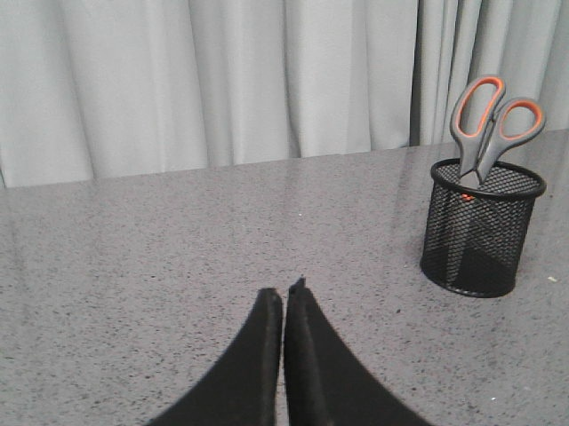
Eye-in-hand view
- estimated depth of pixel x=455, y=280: 377 mm.
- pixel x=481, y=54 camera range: 742 mm.
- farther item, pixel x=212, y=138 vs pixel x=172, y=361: Pixel x=212, y=138.
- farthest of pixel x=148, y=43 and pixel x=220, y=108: Pixel x=220, y=108.
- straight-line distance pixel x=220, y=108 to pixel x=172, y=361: 427 mm.
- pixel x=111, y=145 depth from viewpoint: 618 mm.
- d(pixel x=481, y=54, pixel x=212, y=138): 472 mm.
